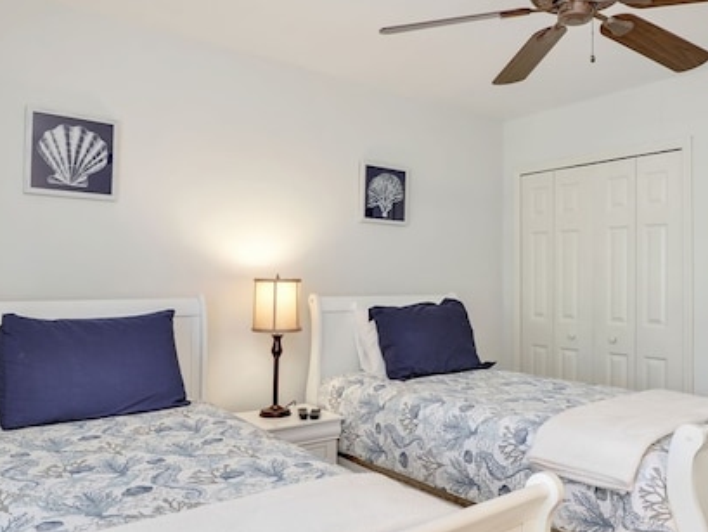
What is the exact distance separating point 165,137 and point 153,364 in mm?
1126

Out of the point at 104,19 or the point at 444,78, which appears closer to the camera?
the point at 104,19

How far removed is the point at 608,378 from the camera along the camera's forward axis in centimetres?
373

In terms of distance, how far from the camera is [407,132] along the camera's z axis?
392 cm

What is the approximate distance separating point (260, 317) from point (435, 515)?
6.19ft

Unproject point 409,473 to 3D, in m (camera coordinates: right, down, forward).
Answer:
(0.25, 0.91, 2.71)

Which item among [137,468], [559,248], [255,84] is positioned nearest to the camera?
[137,468]

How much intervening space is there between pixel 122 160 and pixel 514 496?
7.76 ft

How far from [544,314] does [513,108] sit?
4.62 ft

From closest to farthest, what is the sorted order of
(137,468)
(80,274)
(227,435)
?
1. (137,468)
2. (227,435)
3. (80,274)

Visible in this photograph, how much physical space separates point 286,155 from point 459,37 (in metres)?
1.11

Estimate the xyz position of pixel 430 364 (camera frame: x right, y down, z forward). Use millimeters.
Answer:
(402, 514, 3222)

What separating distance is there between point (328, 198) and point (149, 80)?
3.61 feet

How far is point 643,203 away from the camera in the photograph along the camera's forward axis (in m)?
3.56

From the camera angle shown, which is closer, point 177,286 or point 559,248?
point 177,286

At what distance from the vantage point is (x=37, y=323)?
7.83 ft

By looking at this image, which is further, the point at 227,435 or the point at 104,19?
the point at 104,19

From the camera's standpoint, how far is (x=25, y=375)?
225cm

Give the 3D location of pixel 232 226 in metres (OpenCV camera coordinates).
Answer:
(-0.61, -0.20, 3.22)

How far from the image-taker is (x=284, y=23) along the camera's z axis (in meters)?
2.86

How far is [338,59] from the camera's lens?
10.8 ft

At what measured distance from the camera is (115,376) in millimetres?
2380

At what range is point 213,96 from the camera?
317 cm
